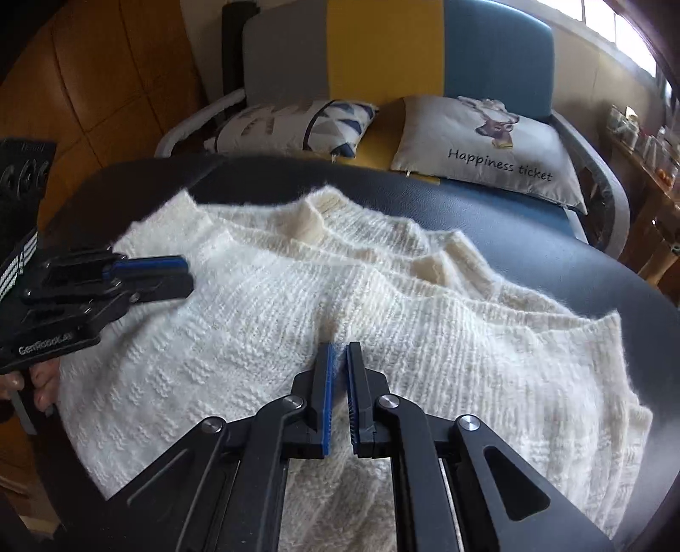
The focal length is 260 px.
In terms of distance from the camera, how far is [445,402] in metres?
0.10

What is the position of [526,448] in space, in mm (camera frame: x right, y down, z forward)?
(88, 76, 77)

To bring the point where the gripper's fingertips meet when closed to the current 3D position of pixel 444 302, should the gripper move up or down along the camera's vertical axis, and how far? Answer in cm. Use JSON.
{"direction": "up", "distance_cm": 2.5}

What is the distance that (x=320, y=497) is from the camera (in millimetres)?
81

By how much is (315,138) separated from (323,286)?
22.16 inches

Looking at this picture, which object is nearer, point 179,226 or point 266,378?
point 266,378

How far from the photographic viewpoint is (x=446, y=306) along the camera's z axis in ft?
0.45

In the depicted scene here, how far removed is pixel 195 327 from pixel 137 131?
134.2 cm

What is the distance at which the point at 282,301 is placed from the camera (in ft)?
0.47

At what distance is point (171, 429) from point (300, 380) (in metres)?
0.08

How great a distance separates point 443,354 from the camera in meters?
0.12

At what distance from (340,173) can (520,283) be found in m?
0.21

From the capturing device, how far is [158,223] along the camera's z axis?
0.633ft

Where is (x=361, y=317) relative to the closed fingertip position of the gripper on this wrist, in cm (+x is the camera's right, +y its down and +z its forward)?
(1.2, -1.8, 0.3)

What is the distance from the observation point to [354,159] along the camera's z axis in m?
0.61

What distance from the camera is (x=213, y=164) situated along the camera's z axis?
33.8 cm

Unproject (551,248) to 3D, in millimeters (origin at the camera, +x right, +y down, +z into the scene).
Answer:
(198, -31, 178)

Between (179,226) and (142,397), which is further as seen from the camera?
(179,226)

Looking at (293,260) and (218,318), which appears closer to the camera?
(218,318)

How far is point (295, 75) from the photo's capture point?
0.70 metres

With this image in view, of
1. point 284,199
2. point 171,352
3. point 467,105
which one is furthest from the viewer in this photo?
point 467,105

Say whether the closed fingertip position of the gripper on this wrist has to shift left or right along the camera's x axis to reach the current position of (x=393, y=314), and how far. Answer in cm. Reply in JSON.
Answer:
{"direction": "right", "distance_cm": 3.0}

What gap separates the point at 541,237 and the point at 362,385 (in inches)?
8.71

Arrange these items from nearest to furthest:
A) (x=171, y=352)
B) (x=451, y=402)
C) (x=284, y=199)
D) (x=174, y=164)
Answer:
(x=451, y=402), (x=171, y=352), (x=284, y=199), (x=174, y=164)

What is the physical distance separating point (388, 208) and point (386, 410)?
0.607 ft

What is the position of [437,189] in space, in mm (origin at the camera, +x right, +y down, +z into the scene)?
(101, -93, 235)

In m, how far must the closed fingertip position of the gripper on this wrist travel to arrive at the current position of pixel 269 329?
0.04
